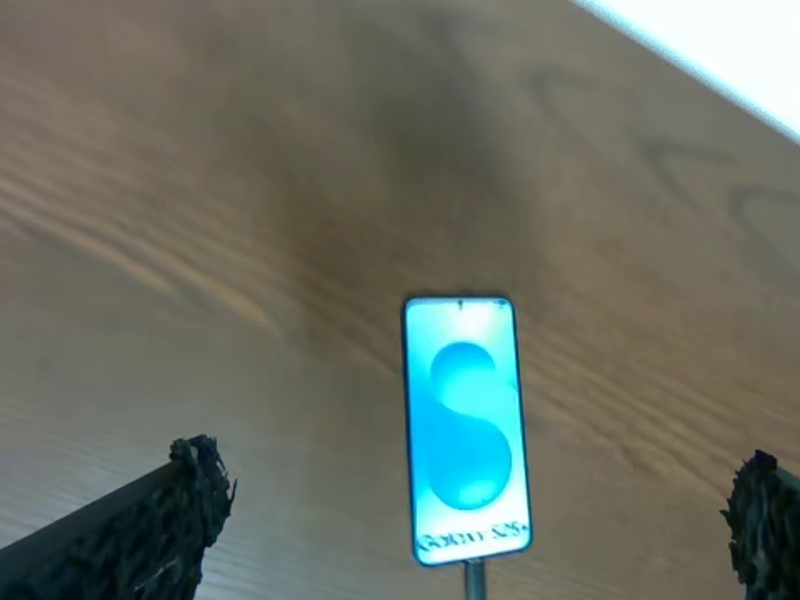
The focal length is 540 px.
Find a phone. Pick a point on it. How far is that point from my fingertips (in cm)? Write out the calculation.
Where the fingertips would meet: at (472, 492), depth: about 9.5 cm
Phone: at (474, 517), depth: about 32.2 cm
Forward = object depth - fingertip depth = 32.2 - 9.5 = 22.7 cm
Right of the fingertips: about -0.1 cm
Down from the fingertips: about 9.5 cm
Straight-line distance = sqrt(forward^2 + right^2 + down^2) = sqrt(22.7^2 + (-0.1)^2 + 9.5^2) = 24.6 cm
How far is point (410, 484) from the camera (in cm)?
31.5
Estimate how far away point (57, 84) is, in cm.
29.6
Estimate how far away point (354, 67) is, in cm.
36.2
